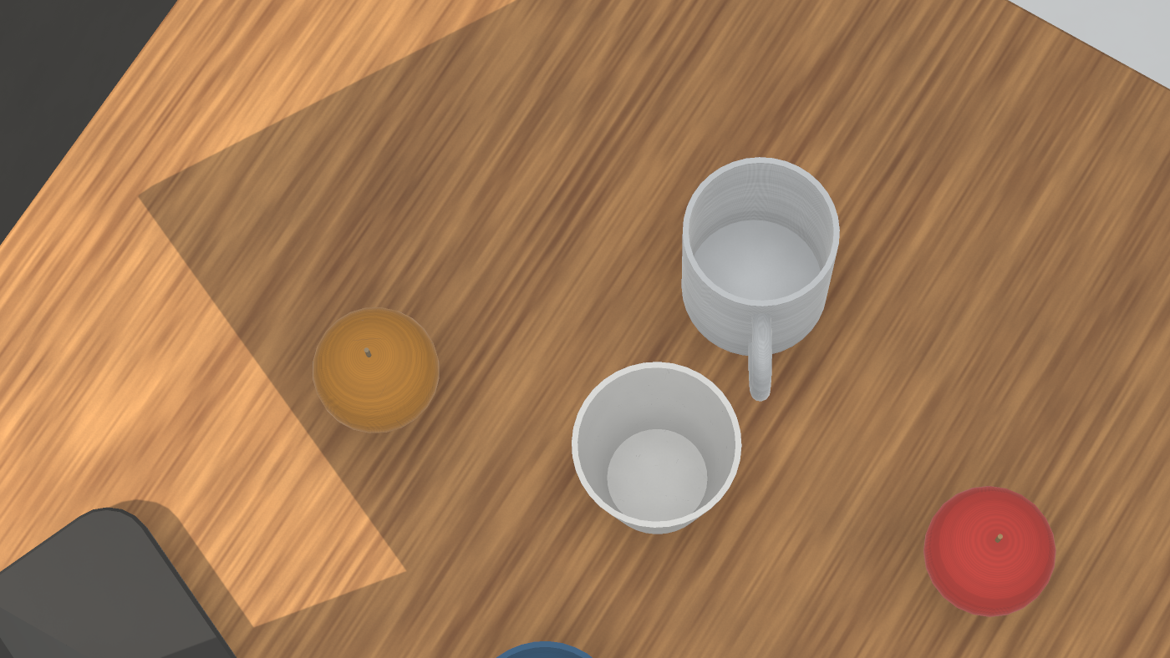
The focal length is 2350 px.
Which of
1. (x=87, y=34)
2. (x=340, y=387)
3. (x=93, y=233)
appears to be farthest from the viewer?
(x=87, y=34)

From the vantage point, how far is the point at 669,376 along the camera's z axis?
46.75 inches

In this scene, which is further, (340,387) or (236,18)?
(236,18)

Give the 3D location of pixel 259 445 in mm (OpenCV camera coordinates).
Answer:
(-175, 63, 1263)

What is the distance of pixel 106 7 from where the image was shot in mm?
1572

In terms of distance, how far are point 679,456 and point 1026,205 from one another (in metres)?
0.236

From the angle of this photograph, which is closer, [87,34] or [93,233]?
[93,233]

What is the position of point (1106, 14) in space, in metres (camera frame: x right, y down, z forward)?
(0.514, -0.310, 2.316)

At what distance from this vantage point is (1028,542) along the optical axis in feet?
3.857

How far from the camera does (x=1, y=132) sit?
5.026 ft

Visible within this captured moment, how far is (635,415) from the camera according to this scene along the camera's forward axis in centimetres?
123.1

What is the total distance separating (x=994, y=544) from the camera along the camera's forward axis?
3.849 ft

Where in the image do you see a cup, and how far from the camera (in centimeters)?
(656, 446), 125.1 centimeters

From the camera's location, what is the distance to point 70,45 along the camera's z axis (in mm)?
1555

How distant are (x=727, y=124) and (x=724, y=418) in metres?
0.200

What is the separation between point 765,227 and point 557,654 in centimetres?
26.0

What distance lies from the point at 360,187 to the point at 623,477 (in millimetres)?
220

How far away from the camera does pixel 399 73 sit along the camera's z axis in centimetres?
131.8
